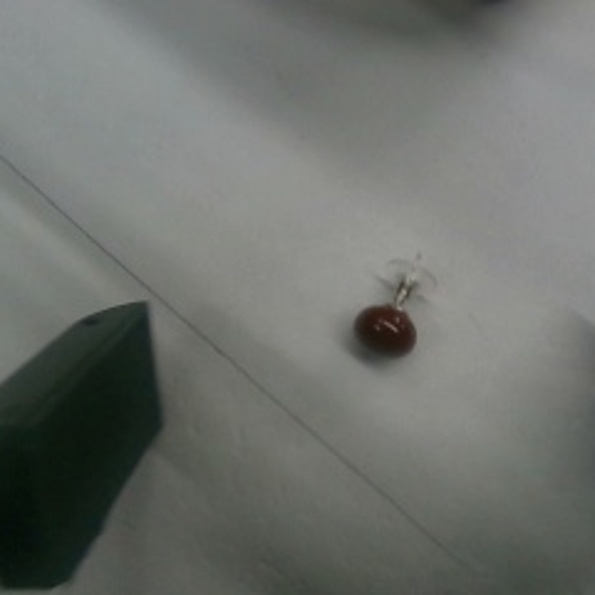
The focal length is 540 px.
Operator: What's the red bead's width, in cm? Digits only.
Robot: 1.1
